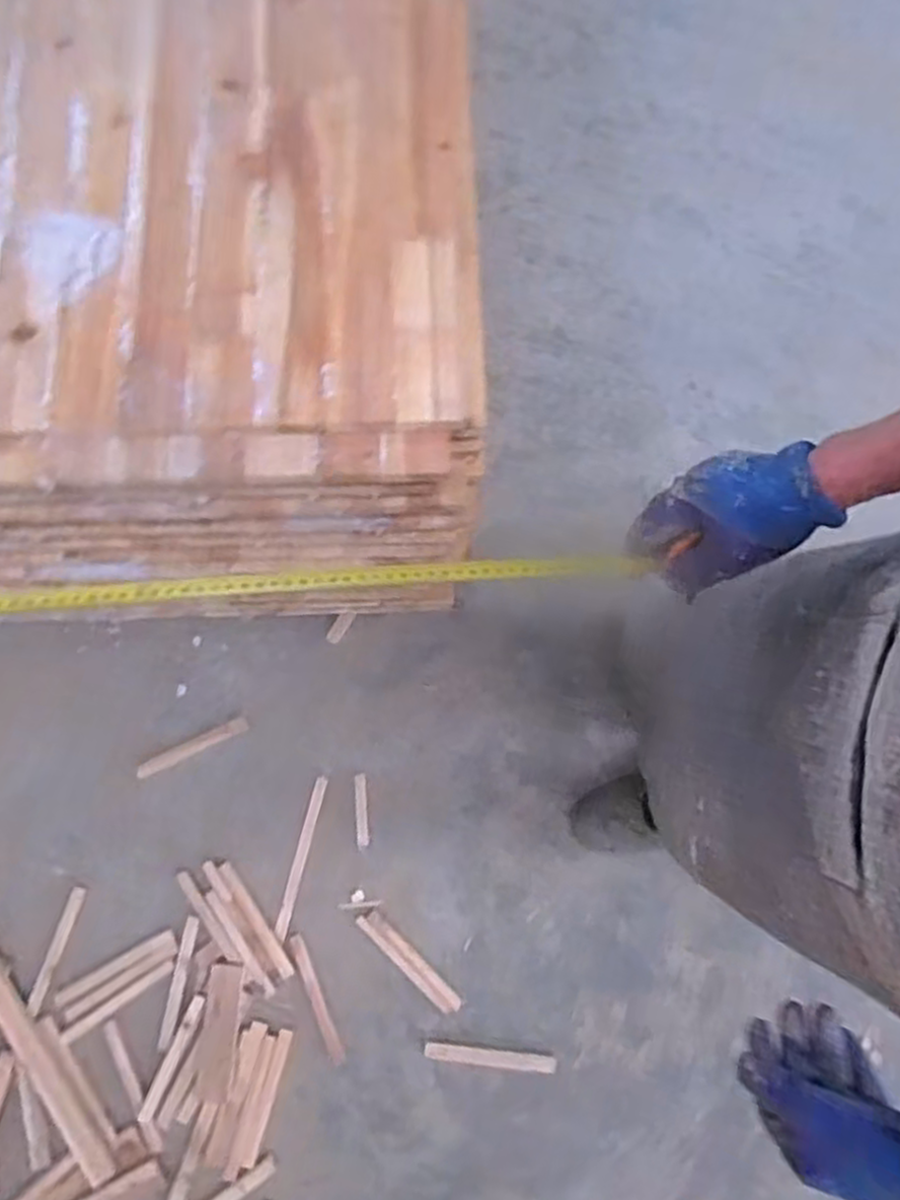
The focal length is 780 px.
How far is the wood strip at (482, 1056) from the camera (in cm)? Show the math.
Edges: (423, 1051), (556, 1066)
Actual size: about 19.4 cm
Apparent size = sqrt((556 - 423)^2 + (1066 - 1051)^2) = 134 px
Depth = focal length * actual size / apparent size = 780 * 19.4 / 134 = 112.9 cm
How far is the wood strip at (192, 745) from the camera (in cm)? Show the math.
Edges: (136, 775), (246, 721)
Actual size: about 19.6 cm
Apparent size = sqrt((246 - 136)^2 + (775 - 721)^2) = 123 px
Depth = focal length * actual size / apparent size = 780 * 19.6 / 123 = 124.3 cm
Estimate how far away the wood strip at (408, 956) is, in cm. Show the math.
Edges: (363, 914), (458, 1011)
Actual size: about 20.0 cm
Apparent size = sqrt((458 - 363)^2 + (1011 - 914)^2) = 136 px
Depth = focal length * actual size / apparent size = 780 * 20.0 / 136 = 114.7 cm
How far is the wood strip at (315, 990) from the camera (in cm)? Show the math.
Edges: (293, 936), (341, 1062)
Actual size: about 19.8 cm
Apparent size = sqrt((341 - 293)^2 + (1062 - 936)^2) = 135 px
Depth = focal length * actual size / apparent size = 780 * 19.8 / 135 = 114.4 cm
